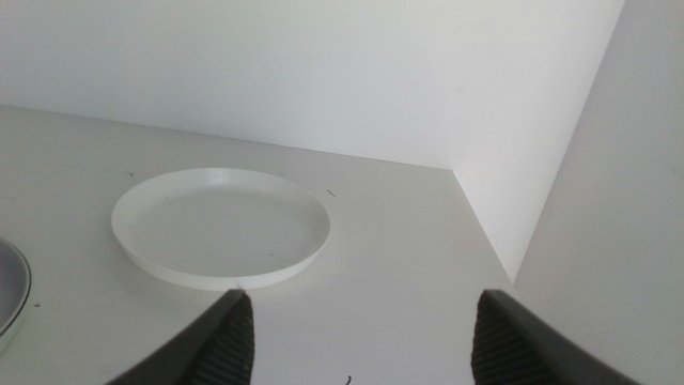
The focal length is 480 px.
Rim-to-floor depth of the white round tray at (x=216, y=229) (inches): 0.7
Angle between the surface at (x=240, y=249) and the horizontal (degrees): 1
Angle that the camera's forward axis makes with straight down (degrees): 64
